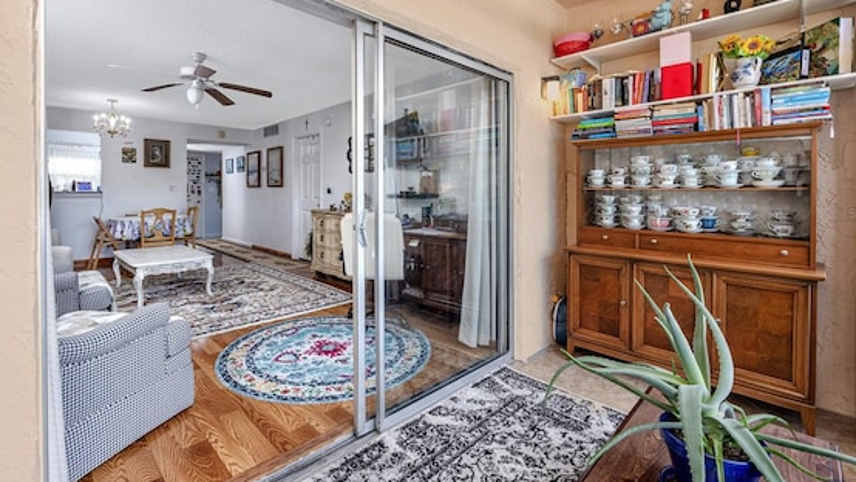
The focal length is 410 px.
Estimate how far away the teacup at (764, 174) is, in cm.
230.5
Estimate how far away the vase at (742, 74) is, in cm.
229.1
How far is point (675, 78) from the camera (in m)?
2.52
